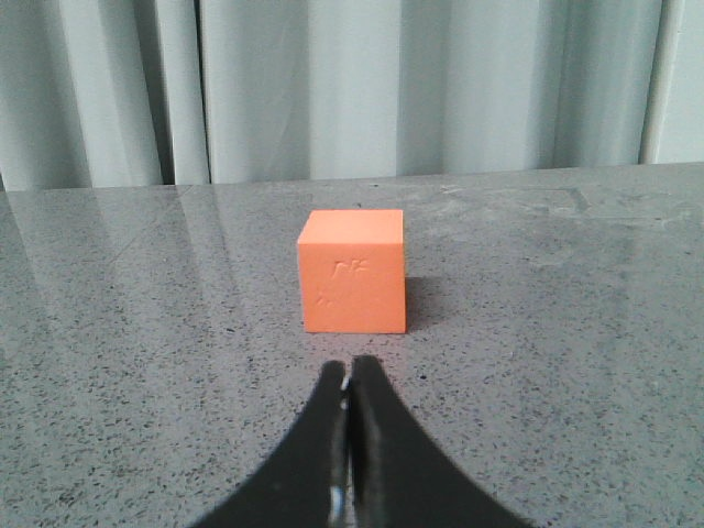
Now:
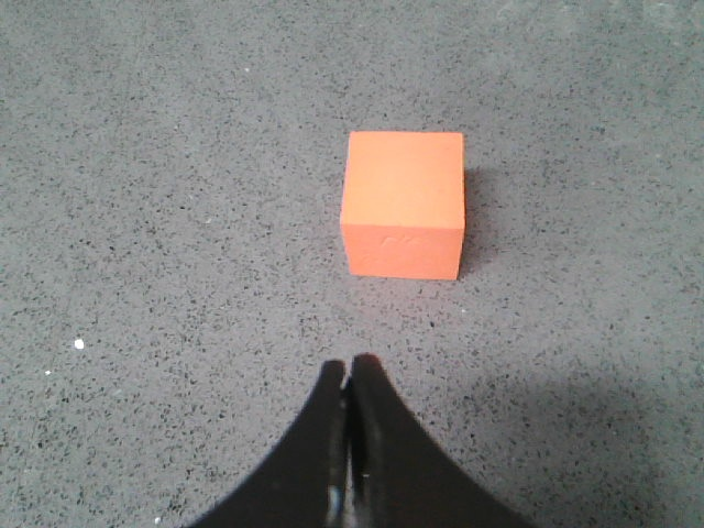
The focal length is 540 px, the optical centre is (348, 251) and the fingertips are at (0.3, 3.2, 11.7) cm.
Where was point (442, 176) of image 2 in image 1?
[385, 224]
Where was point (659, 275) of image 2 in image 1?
[594, 329]
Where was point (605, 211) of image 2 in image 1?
[537, 296]
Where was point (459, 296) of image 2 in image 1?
[408, 343]
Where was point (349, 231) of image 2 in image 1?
[304, 254]
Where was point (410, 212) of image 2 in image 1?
[358, 237]
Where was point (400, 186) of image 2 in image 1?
[350, 227]
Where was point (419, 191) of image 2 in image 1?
[366, 229]
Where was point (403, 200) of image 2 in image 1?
[352, 233]
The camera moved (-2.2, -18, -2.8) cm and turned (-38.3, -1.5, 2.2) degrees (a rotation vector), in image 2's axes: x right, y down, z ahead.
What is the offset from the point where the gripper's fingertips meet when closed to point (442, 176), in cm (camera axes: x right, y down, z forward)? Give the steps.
In image 1: (385, 224)
Lens distortion: small
Without the rotation = (385, 224) rotated by (38.3, 1.5, -2.2) degrees = (404, -224)
Parallax in y = -224 − 176 = -400 px
Pixels from centre = -224 − 251 = -475 px
Depth = (focal length × move down − pixels from centre × move ahead) ÷ parallax = (540 × (-18) − (-475) × (-2.8)) ÷ (-400) = (-9720 − 1330) ÷ (-400) = -11050 ÷ (-400) = 27.6 cm
Right of the camera = (x − centre x) × depth ÷ focal length = (442 − 348) × 27.6 ÷ 540 = 4.8 cm
Down from the camera = (y − centre y) × depth ÷ focal length = (176 − 251) × 27.6 ÷ 540 = -3.8 cm
From the fingertips = (right, down, depth) − fingertips = (4.8, -3.8, 27.6) − (0.3, 3.2, 11.7) = (4.5, -7.0, 15.9) cm
Between the fingers? no
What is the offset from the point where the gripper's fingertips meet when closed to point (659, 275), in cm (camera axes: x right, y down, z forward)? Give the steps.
In image 1: (594, 329)
Lens distortion: small
Without the rotation = (594, 329) rotated by (38.3, 1.5, -2.2) degrees = (646, -76)
Parallax in y = -76 − 275 = -351 px
Pixels from centre = -76 − 251 = -327 px
Depth = (focal length × move down − pixels from centre × move ahead) ÷ parallax = (540 × (-18) − (-327) × (-2.8)) ÷ (-351) = (-9720 − 915.6) ÷ (-351) = -10635.6 ÷ (-351) = 30.3 cm
Right of the camera ≈ 17.3 cm
Down from the camera ≈ 1.3 cm
From the fingertips = (right, down, depth) − fingertips = (17.3, 1.3, 30.3) − (0.3, 3.2, 11.7) = (17.0, -1.9, 18.6) cm
Between the fingers? no
